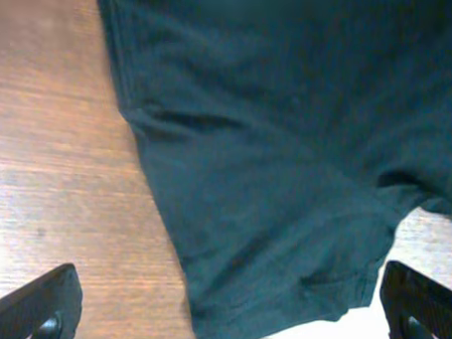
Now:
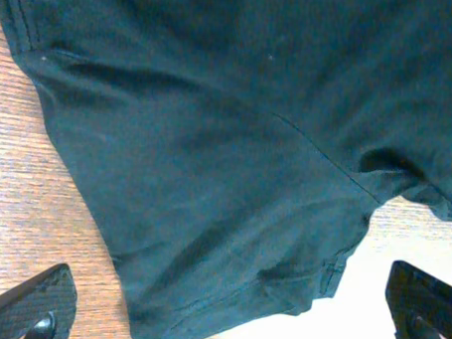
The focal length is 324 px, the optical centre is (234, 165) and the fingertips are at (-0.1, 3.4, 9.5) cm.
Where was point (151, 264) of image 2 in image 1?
[209, 266]
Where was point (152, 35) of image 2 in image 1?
[210, 90]
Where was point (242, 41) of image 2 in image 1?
[274, 90]
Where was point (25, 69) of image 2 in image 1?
[127, 118]
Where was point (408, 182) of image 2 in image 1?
[424, 196]
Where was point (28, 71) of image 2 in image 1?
[128, 120]
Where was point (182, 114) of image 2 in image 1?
[232, 146]
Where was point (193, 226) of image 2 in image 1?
[242, 234]
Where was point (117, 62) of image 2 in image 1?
[187, 110]
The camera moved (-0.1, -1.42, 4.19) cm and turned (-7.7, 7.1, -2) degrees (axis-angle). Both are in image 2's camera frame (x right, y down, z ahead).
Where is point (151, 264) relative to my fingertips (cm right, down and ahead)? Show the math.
In image 1: (209, 266)
Lens distortion: small
Corrected for the turn = (209, 266) rotated by (7.7, -7.1, 2) degrees = (167, 220)
Parallax in y = 220 - 264 = -44 px
Pixels from centre = 220 - 165 = 55 px
Depth = (focal length * move down - pixels from centre * move ahead) / parallax = (324 * (-1.42) - 55 * 4.19) / (-44) = (-460.08 - 230.45) / (-44) = -690.53 / (-44) = 15.7 cm
Right of the camera = (x - centre x) * depth / focal length = (151 - 234) * 15.7 / 324 = -4.0 cm
Down from the camera = (y - centre y) * depth / focal length = (264 - 165) * 15.7 / 324 = 4.8 cm
Offset = (right, down, depth) - fingertips = (-4.0, 4.8, 15.7) - (-0.1, 3.4, 9.5) = (-3.9, 1.4, 6.2) cm
Between the fingers? no
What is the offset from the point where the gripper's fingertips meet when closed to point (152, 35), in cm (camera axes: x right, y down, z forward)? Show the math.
In image 1: (210, 90)
Lens distortion: small
Corrected for the turn = (210, 90) rotated by (7.7, -7.1, 2) degrees = (171, 39)
Parallax in x = 171 - 152 = 19 px
Pixels from centre = 171 - 234 = -63 px
Depth = (focal length * move right - pixels from centre * move ahead) / parallax = (324 * (-0.1) - (-63) * 4.19) / 19 = (-32.4 - (-263.97)) / 19 = 231.57 / 19 = 12.2 cm
Right of the camera = (x - centre x) * depth / focal length = (152 - 234) * 12.2 / 324 = -3.1 cm
Down from the camera = (y - centre y) * depth / focal length = (35 - 165) * 12.2 / 324 = -4.9 cm
Offset = (right, down, depth) - fingertips = (-3.1, -4.9, 12.2) - (-0.1, 3.4, 9.5) = (-3.0, -8.3, 2.7) cm
Between the fingers? no
